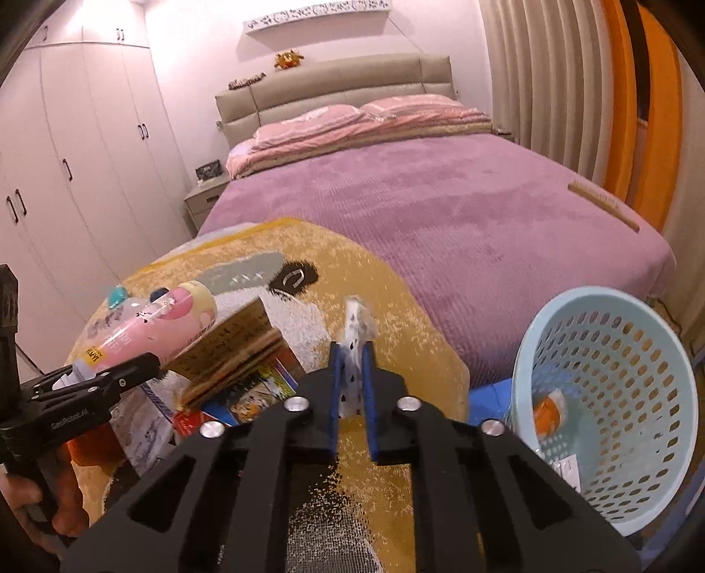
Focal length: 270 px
[INFO] range to the purple bed at column 440, row 212 (feet): 2.3
[INFO] farther one between the spot at column 173, row 143 and the spot at column 302, row 165: spot at column 173, row 143
[INFO] distance from camera to the spot at column 370, row 246 (feet): 2.1
[INFO] the spot at column 241, row 141 depth (feet): 5.7
[INFO] extra depth of the spot at column 138, row 177 over the spot at column 264, row 386 (feet): 3.6
[INFO] lens-to-spot at column 276, row 143 distance (feet): 4.4
